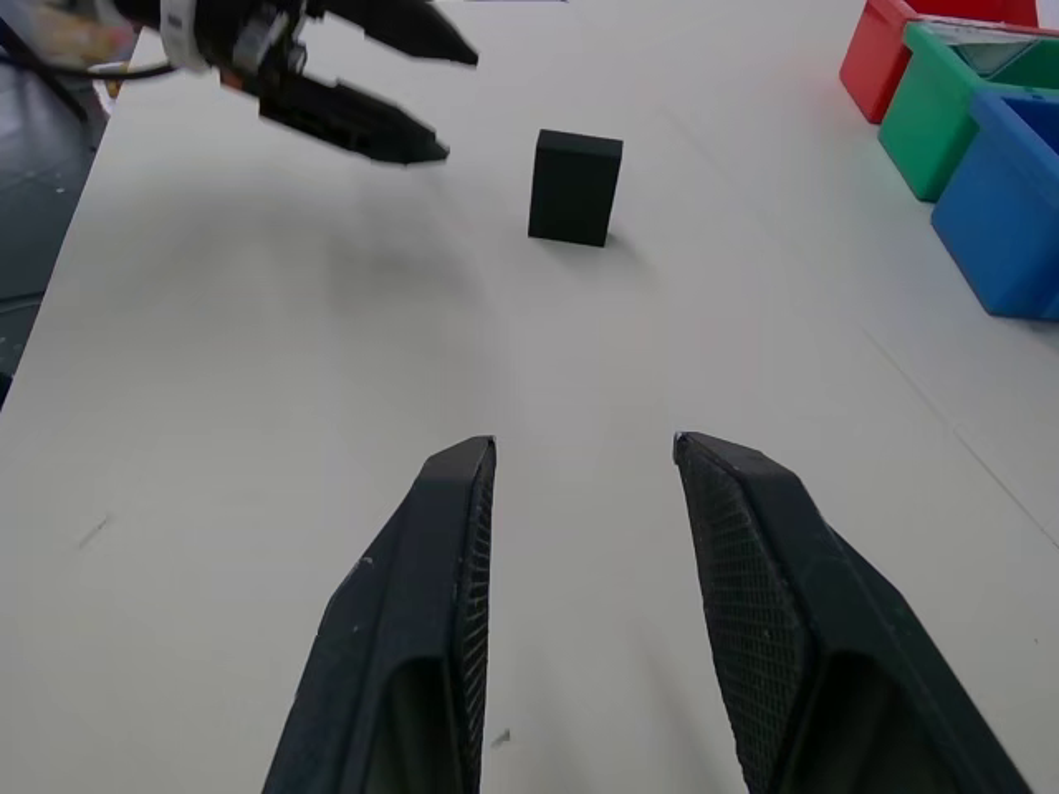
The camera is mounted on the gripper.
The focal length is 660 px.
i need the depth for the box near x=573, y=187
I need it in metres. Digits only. 0.338
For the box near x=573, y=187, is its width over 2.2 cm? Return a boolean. true
